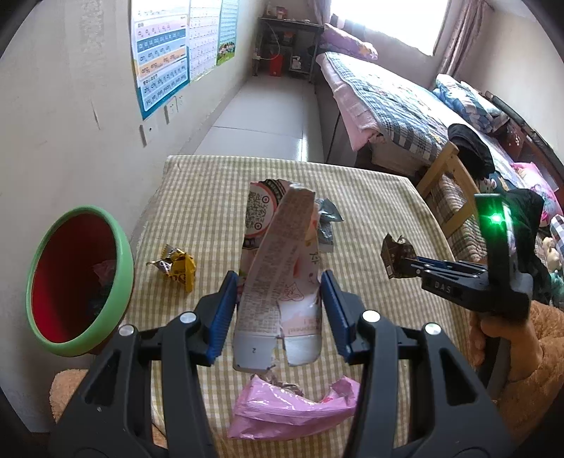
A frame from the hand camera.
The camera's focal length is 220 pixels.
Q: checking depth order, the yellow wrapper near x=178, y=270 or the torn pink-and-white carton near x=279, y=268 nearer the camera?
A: the torn pink-and-white carton
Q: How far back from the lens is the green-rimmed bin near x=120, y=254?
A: 22.9 centimetres
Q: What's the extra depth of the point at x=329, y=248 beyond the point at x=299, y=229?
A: 20.3 centimetres
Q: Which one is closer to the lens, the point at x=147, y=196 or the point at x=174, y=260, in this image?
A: the point at x=174, y=260
